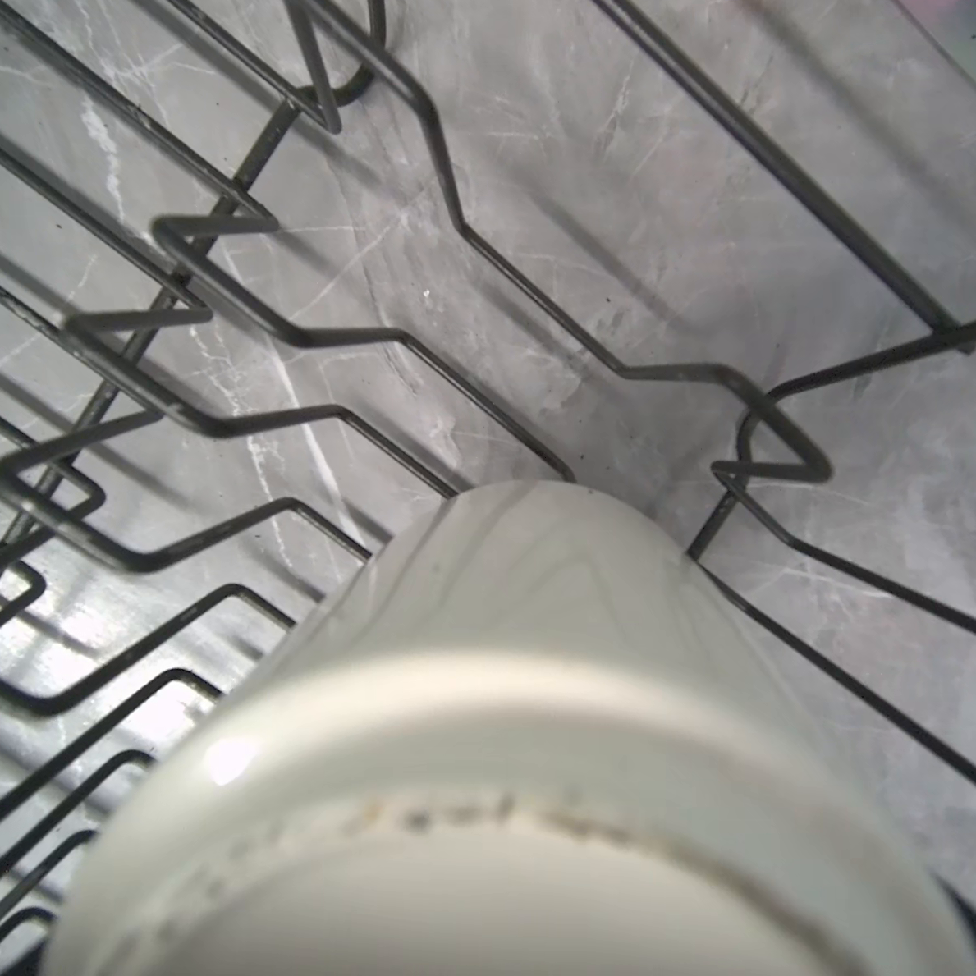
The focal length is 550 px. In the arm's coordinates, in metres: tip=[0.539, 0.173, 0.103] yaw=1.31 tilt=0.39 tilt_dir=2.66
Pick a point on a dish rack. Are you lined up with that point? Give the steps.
Dish rack: pixel (8, 897)
Going straight down, the gripper lands at: (489, 614)
Error right in the image ≈ -0.150 m
Error up in the image ≈ -0.080 m
Image right, in the arm's axes = (cos(yaw), sin(yaw)) = (cos(1.31), sin(1.31)) = (0.258, 0.966)
Image up, in the arm's axes = (-sin(yaw), cos(yaw)) = (-0.966, 0.258)
Move = error right × image right + error up × image up = -0.150 × (0.258, 0.966) + (-0.080) × (-0.966, 0.258) = (0.039, -0.166) m
Goal = tip + move = (0.539, 0.173) + (0.039, -0.166) = (0.578, 0.007) m
Length of the move = √(0.039² + (-0.166)²) = 0.171 m
Lined up (within 0.02 m)? 0.171 ≥ 0.02, so no
